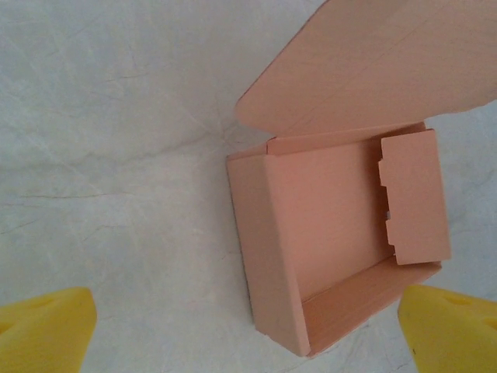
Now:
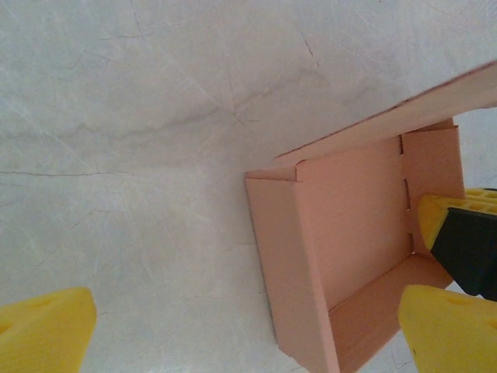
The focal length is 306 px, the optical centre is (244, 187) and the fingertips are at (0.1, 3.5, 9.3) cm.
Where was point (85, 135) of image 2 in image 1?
[93, 162]
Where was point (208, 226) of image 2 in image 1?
[202, 237]
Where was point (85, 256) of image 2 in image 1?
[94, 266]
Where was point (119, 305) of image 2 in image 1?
[124, 310]
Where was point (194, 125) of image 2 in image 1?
[187, 149]
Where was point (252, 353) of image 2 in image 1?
[247, 354]
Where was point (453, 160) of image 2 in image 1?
[432, 163]
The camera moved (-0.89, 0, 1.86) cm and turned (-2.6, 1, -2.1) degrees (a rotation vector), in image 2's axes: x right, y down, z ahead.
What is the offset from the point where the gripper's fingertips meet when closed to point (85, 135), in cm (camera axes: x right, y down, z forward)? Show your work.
In image 1: (93, 162)
Lens distortion: small
Without the rotation = (93, 162) rotated by (2.6, -1, 2.1) degrees = (87, 142)
Shift in y = 142 - 135 = 7 px, too small to triangulate
Depth by eye ≈ 11.6 cm
Right of the camera = (x - centre x) * depth / focal length = (85 - 244) * 11.6 / 306 = -6.0 cm
Down from the camera = (y - centre y) * depth / focal length = (135 - 187) * 11.6 / 306 = -2.0 cm
From the fingertips = (right, down, depth) - fingertips = (-6.0, -2.0, 11.6) - (0.1, 3.5, 9.3) = (-6.1, -5.5, 2.3) cm
Is that point where the fingertips would close? no
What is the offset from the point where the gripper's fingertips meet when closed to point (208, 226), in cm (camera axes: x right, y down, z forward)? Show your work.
In image 1: (202, 237)
Lens distortion: small
Without the rotation = (202, 237) rotated by (2.6, -1, 2.1) degrees = (195, 221)
Shift in x = 195 - 208 = -13 px
Pixels from centre = 195 - 244 = -49 px
Depth = (focal length * move right - pixels from centre * move ahead) / shift = (306 * (-0.89) - (-49) * 1.86) / (-13) = (-272.34 - (-91.14)) / (-13) = -181.2 / (-13) = 13.9 cm
Right of the camera = (x - centre x) * depth / focal length = (208 - 244) * 13.9 / 306 = -1.6 cm
Down from the camera = (y - centre y) * depth / focal length = (226 - 187) * 13.9 / 306 = 1.8 cm
From the fingertips = (right, down, depth) - fingertips = (-1.6, 1.8, 13.9) - (0.1, 3.5, 9.3) = (-1.7, -1.7, 4.6) cm
Is that point where the fingertips would close? no
